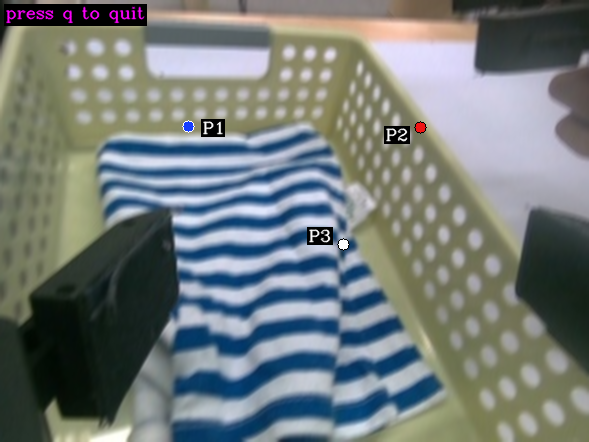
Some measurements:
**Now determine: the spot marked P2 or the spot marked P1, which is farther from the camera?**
The spot marked P1.

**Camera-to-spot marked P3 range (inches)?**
About 9.5 inches.

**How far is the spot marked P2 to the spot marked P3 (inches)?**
About 3.2 inches.

